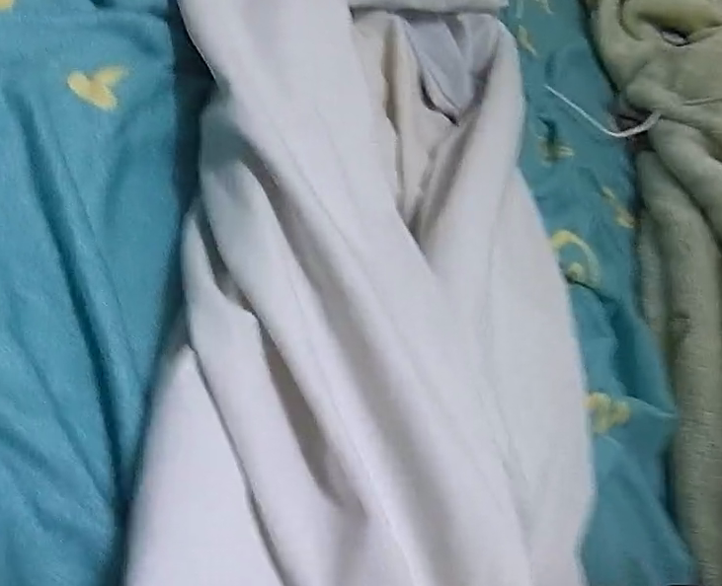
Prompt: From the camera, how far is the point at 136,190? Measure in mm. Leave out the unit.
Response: 228

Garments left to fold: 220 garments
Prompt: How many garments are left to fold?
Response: There are 220 garments left to fold.

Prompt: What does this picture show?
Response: A rumpled white piece of clothing or cloth lies on teal bedding with yellow designs, with a fuzzy green fabric item to the right.

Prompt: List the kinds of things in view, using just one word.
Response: Fabrics

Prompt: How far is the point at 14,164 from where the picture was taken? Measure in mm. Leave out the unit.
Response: 204

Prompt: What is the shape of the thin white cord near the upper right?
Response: A shallow curve

